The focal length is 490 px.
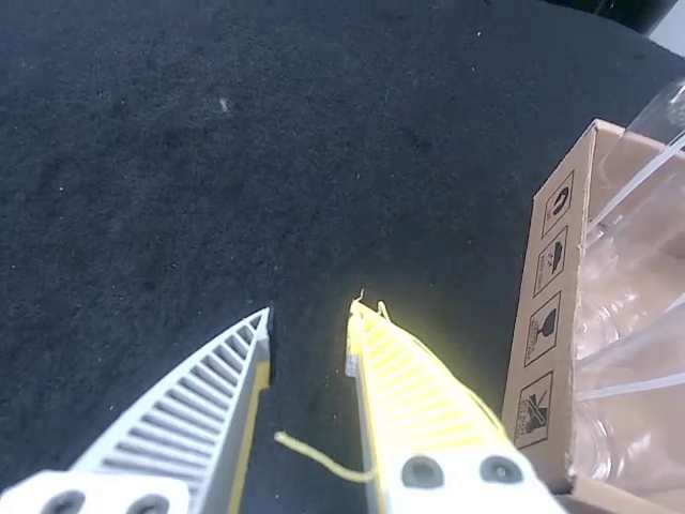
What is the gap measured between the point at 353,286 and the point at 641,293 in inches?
5.38

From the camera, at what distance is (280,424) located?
17.7cm

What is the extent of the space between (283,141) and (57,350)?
0.463 feet

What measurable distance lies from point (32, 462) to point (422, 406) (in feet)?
0.456

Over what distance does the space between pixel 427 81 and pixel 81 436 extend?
0.253 meters

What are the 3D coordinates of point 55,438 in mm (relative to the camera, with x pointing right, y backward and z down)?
(-93, -165, 63)

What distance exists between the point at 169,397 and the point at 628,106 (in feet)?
1.075

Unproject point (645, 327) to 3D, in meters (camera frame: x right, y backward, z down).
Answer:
(0.138, -0.213, 0.033)

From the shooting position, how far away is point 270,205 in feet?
0.756

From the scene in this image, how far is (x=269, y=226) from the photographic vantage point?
8.80 inches

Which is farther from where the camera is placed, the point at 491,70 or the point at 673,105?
the point at 491,70

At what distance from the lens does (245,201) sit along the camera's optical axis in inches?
9.03

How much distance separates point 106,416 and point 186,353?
1.32 inches

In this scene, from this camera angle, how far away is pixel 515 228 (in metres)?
0.241

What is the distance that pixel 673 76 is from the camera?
0.331 m

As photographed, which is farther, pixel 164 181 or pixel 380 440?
pixel 164 181

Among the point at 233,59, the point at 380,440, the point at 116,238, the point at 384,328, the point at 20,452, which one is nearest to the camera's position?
the point at 380,440

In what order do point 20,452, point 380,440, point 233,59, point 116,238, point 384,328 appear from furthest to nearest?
point 233,59, point 116,238, point 20,452, point 384,328, point 380,440

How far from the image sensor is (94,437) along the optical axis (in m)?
0.167

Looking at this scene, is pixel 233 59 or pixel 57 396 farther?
pixel 233 59

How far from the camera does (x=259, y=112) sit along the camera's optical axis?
26.3 centimetres

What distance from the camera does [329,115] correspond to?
0.882ft

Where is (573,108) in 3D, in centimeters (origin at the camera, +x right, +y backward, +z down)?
(14.8, -29.8, -8.7)
